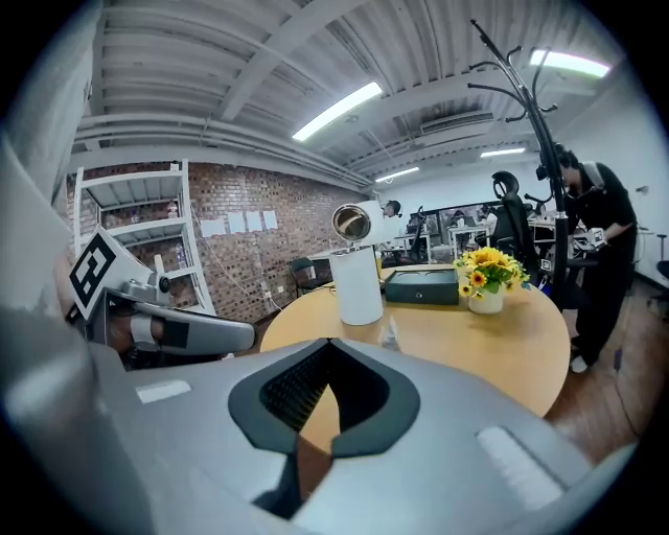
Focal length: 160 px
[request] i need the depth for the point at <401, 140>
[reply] roughly 2.76 meters
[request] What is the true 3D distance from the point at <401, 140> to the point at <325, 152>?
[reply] roughly 1.68 meters
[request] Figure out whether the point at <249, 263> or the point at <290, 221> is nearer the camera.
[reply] the point at <249, 263>
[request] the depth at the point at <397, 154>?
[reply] roughly 3.11 meters
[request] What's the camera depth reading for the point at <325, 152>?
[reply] roughly 3.03 meters
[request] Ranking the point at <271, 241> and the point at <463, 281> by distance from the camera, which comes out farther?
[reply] the point at <271, 241>
